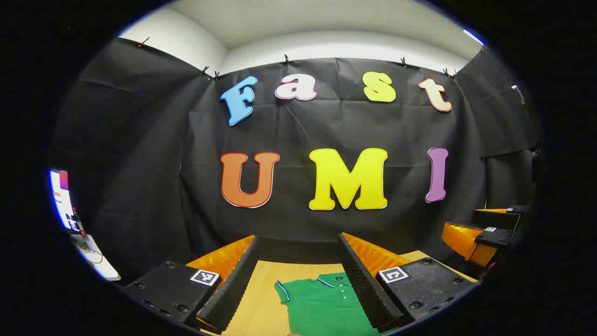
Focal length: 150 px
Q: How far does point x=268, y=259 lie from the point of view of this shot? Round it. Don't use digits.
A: Fifty-five centimetres.
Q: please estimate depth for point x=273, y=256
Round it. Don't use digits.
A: Fifty-five centimetres.
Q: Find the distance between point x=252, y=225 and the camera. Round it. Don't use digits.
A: Fifty-six centimetres.
